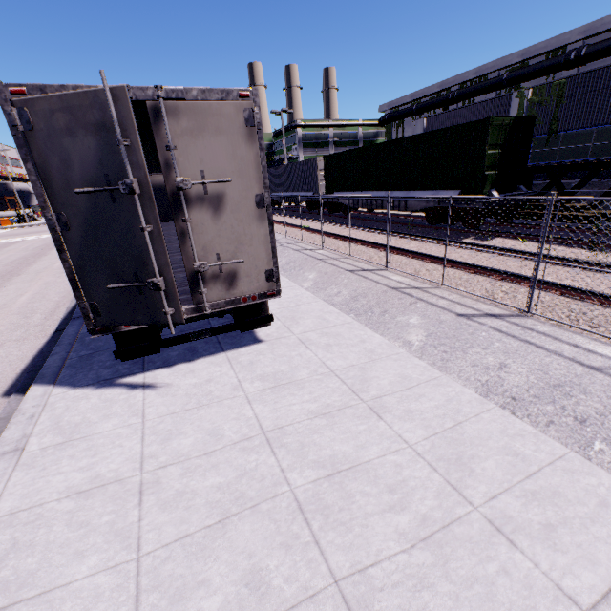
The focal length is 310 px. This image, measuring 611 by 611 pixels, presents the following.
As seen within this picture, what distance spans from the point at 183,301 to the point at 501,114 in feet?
77.4

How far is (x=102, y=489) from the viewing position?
9.55 feet

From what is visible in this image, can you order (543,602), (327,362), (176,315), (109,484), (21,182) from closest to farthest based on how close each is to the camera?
(543,602)
(109,484)
(176,315)
(327,362)
(21,182)

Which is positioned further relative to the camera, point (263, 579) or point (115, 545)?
point (115, 545)

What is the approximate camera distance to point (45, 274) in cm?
1318

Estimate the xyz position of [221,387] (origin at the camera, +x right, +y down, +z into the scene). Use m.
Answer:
(-1.17, 1.14, 4.26)

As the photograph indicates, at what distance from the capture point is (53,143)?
3236 millimetres

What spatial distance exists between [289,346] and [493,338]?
136 inches

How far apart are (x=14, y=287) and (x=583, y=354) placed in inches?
653

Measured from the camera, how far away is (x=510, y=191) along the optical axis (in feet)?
40.2

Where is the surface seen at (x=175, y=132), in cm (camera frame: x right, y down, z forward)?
(-160, -213, 375)

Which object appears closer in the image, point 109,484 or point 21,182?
point 109,484

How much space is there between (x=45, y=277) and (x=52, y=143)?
1246 cm

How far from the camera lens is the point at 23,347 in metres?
6.56

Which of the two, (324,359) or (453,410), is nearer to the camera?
(453,410)

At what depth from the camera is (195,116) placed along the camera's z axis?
378cm

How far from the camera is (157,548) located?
2383 millimetres

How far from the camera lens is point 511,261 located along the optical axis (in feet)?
28.2

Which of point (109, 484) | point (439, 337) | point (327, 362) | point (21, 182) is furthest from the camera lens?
point (21, 182)

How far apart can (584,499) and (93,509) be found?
13.7ft

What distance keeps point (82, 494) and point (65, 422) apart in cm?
136

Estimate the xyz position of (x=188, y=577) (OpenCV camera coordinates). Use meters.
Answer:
(-0.84, 1.94, 2.19)

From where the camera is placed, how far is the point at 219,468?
302cm
